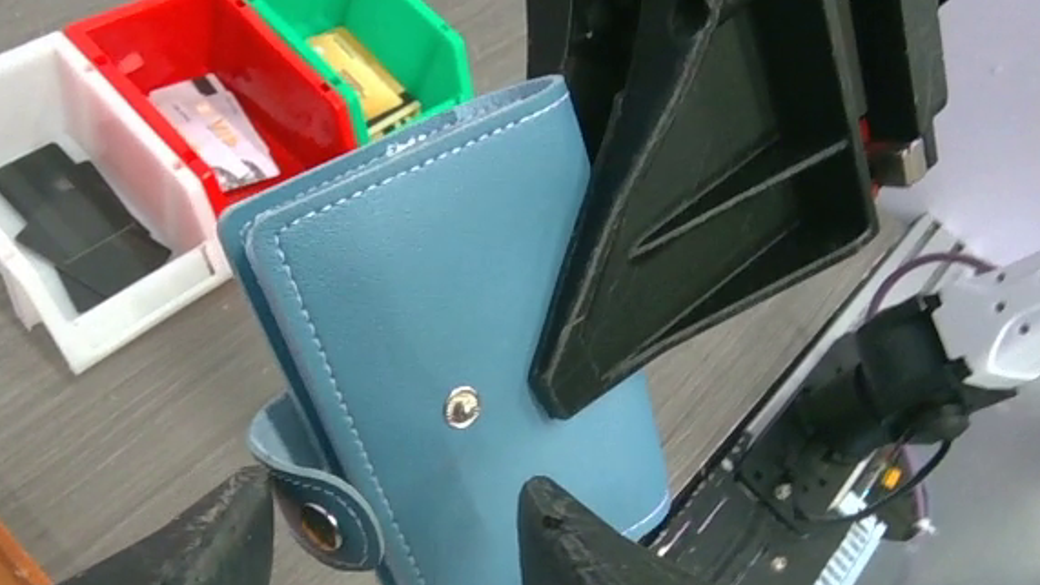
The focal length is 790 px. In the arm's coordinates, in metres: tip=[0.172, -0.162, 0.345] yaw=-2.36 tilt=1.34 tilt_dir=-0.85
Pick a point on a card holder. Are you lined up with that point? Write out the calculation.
Card holder: at (396, 254)
Spot straight below the gripper: (385, 488)
Error right in the image ≈ -0.006 m
Error up in the image ≈ 0.034 m
Image right, in the arm's axes = (cos(yaw), sin(yaw)) = (cos(-2.36), sin(-2.36)) = (-0.710, -0.704)
Image up, in the arm's axes = (-sin(yaw), cos(yaw)) = (0.704, -0.710)
Move = error right * image right + error up * image up = -0.006 * (-0.710, -0.704) + 0.034 * (0.704, -0.710) = (0.028, -0.020) m
New position = tip + move = (0.172, -0.162) + (0.028, -0.020) = (0.200, -0.182) m
Distance to move = sqrt(0.028^2 + (-0.020)^2) = 0.034 m
Lined up (within 0.02 m)? 0.034 >= 0.02, so no
